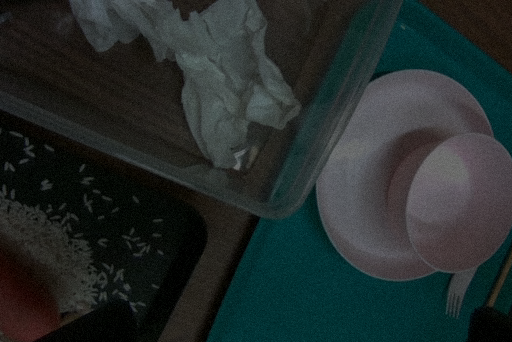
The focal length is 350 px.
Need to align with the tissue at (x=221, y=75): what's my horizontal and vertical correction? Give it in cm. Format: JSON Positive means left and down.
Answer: {"left_cm": 5.9, "down_cm": -3.9}
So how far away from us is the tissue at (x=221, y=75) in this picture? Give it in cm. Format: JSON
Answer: {"answer_cm": 25.4}
